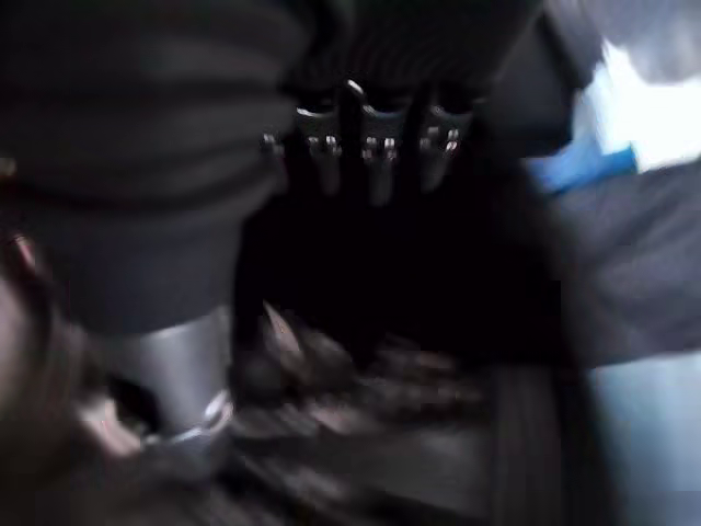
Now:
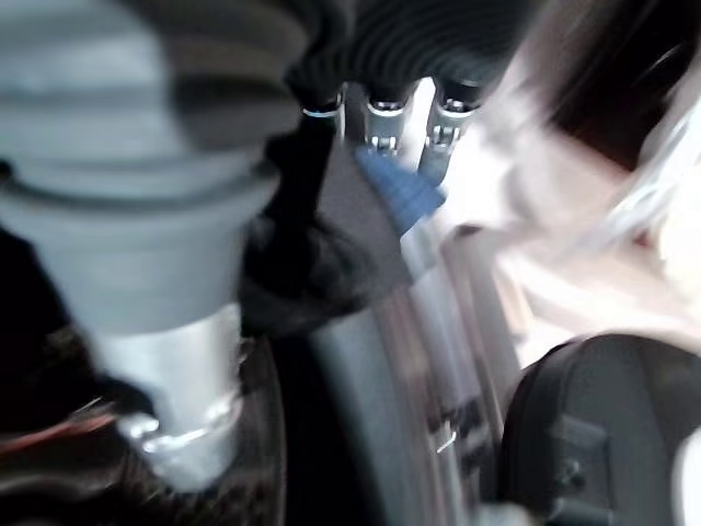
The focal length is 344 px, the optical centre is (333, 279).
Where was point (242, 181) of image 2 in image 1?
on the gripper
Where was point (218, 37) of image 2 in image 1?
on the gripper
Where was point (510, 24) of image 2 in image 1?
on the gripper
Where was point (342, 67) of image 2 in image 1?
on the gripper
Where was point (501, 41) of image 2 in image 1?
on the gripper
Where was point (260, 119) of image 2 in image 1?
on the gripper
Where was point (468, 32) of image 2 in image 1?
on the gripper
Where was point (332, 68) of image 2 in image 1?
on the gripper
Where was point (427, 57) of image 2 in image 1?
on the gripper
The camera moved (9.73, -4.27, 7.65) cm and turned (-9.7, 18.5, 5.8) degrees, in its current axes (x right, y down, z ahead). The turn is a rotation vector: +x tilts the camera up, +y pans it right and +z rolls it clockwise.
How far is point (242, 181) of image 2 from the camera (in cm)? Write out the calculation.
Match in image 1: it moves with the camera, so can't triangulate
Depth ≈ 5.6 cm
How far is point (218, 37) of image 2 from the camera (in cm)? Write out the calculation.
Match in image 1: it moves with the camera, so can't triangulate
Depth ≈ 4.4 cm
